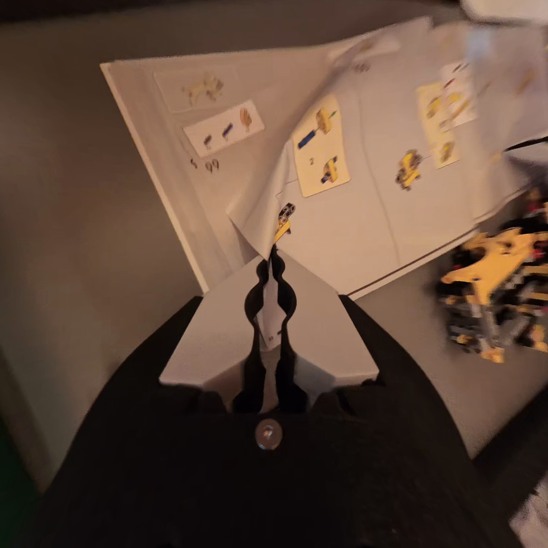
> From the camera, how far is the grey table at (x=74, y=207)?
I'd say 0.126 meters.
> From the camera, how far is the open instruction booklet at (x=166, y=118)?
I'd say 0.140 meters.
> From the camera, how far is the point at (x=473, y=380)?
I'd say 0.276 meters.
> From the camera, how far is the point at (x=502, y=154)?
I'd say 0.274 meters.
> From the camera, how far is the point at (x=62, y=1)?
I'd say 0.113 meters.
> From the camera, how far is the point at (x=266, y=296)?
I'd say 0.167 meters.
